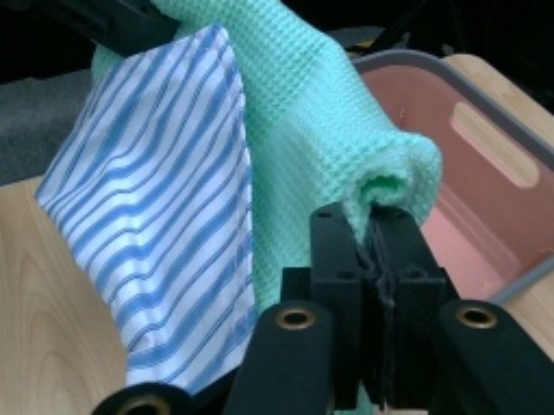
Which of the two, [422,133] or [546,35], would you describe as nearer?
[422,133]

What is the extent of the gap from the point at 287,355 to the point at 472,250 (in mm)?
310

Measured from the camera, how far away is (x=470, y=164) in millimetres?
346

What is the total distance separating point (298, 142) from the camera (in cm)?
12.5

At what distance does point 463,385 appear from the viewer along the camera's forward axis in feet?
0.192

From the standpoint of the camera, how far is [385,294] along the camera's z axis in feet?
0.252

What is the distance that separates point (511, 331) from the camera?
63mm

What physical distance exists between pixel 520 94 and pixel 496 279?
0.796 ft

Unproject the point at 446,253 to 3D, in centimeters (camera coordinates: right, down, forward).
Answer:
(12.4, 3.3, 33.4)

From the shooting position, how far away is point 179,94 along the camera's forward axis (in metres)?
0.150

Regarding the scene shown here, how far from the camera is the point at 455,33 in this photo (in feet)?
4.479

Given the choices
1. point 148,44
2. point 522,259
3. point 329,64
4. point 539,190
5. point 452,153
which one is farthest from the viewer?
point 452,153

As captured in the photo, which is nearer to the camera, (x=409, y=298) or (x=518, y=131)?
(x=409, y=298)

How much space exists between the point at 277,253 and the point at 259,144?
3.5 cm

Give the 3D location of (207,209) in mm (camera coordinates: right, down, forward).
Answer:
(-19, 1, 132)

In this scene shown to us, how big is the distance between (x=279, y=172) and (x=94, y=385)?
21.3cm

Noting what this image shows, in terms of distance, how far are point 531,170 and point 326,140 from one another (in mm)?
268

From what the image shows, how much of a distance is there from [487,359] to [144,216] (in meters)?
0.123

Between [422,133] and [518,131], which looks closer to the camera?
[518,131]

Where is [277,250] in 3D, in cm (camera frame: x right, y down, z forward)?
(0.0, 1.2, 13.5)

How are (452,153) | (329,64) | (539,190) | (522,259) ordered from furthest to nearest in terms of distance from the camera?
1. (452,153)
2. (522,259)
3. (539,190)
4. (329,64)

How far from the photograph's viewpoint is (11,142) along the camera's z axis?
1293 millimetres

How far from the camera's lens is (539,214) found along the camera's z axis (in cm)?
30.3
